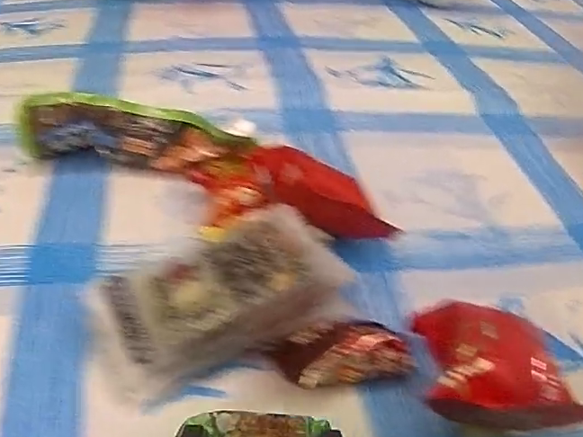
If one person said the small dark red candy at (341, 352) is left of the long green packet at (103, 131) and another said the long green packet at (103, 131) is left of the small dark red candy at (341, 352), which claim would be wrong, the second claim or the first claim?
The first claim.
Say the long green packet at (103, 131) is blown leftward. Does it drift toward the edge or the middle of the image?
The edge.
